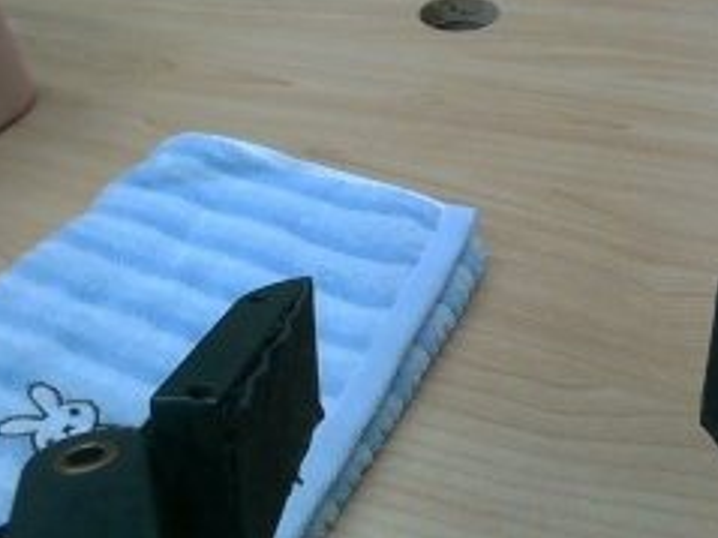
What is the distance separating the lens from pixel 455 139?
304 millimetres

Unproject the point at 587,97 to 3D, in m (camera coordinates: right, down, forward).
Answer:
(0.115, -0.086, 0.317)

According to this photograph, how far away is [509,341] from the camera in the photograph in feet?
0.718

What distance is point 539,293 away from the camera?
232 millimetres

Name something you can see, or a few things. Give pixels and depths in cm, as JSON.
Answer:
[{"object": "towel", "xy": [121, 293], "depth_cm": 23.6}]

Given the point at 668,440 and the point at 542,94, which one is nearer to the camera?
the point at 668,440

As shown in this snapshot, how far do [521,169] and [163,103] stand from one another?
0.189 meters

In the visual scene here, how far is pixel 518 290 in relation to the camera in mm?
235

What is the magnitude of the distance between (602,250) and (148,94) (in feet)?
0.820

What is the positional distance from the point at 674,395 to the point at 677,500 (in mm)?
35

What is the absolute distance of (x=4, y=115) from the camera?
35.0 centimetres

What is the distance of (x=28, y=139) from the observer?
0.345m

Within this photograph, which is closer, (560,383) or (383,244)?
(560,383)

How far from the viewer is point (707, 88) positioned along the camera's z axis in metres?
0.311

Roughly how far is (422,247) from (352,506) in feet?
0.292

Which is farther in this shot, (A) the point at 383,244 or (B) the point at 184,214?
(B) the point at 184,214

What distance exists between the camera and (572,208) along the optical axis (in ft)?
0.856

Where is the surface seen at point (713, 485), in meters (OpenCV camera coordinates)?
(0.101, 0.062, 0.173)
